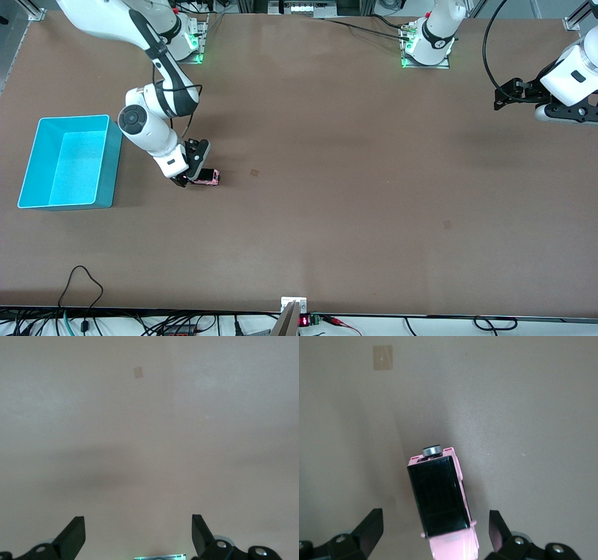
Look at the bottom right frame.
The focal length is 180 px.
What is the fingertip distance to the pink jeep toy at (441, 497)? 17 mm
